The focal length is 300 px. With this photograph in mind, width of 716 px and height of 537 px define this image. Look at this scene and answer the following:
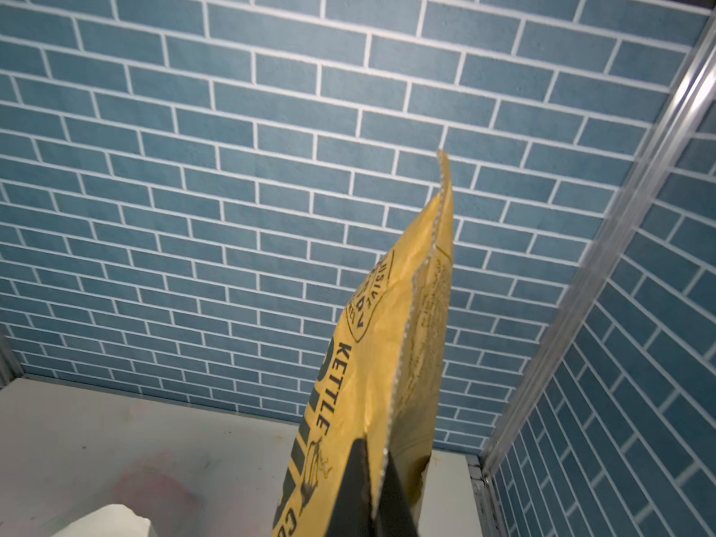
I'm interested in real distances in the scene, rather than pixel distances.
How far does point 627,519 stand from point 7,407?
117.3 cm

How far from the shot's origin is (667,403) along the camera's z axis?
13.98 inches

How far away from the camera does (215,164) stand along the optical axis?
49.7 cm

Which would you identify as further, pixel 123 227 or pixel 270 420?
pixel 270 420

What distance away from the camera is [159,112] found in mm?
473

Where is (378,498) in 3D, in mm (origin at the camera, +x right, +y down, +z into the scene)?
(5, 49, 67)

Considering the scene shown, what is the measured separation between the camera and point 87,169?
1.738 feet

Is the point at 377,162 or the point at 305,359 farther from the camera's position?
the point at 305,359

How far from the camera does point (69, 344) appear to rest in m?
0.726

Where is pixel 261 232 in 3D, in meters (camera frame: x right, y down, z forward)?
(-0.170, -0.058, 0.544)

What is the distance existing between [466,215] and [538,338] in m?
0.290

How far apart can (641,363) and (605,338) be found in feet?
0.232

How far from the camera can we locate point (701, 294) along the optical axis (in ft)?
1.124

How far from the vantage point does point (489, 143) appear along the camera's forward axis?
1.470 ft

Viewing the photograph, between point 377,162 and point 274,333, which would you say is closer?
point 377,162

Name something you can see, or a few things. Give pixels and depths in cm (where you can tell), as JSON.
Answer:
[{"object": "blue brick-pattern wall", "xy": [207, 185], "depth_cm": 51.6}, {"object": "yellow crinkled chips bag", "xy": [394, 348]}]

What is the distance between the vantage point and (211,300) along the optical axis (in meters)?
0.625

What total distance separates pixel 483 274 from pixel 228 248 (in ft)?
1.532
